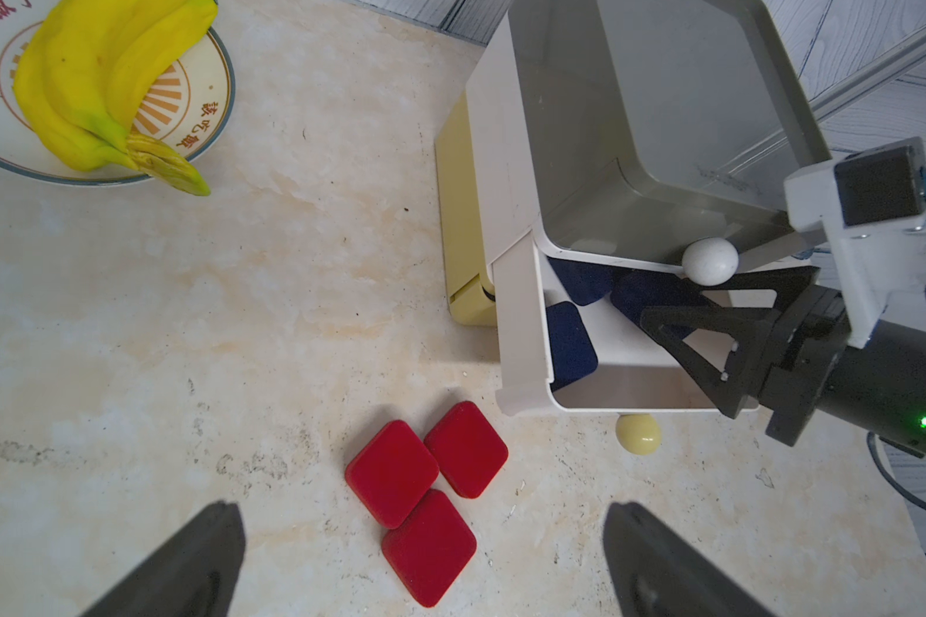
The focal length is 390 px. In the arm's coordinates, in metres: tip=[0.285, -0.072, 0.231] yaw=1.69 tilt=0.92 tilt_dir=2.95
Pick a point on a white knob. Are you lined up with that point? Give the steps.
White knob: at (710, 260)
Spot straight below the gripper: (300, 479)
Offset right in the picture ≈ 0.208 m
Offset up in the picture ≈ 0.117 m
Picture right, in the arm's axes = (cos(yaw), sin(yaw)) = (cos(1.69), sin(1.69)) = (-0.119, 0.993)
Picture up, in the arm's axes = (-sin(yaw), cos(yaw)) = (-0.993, -0.119)
Move = offset right · picture right + offset up · picture up = 0.208 · (-0.119, 0.993) + 0.117 · (-0.993, -0.119) = (-0.141, 0.193) m
New position = tip + move = (0.285, -0.072) + (-0.141, 0.193) = (0.144, 0.121) m
Length of the move = √((-0.141)² + 0.193²) = 0.239 m
Lined up (within 0.02 m)? 0.239 ≥ 0.02, so no
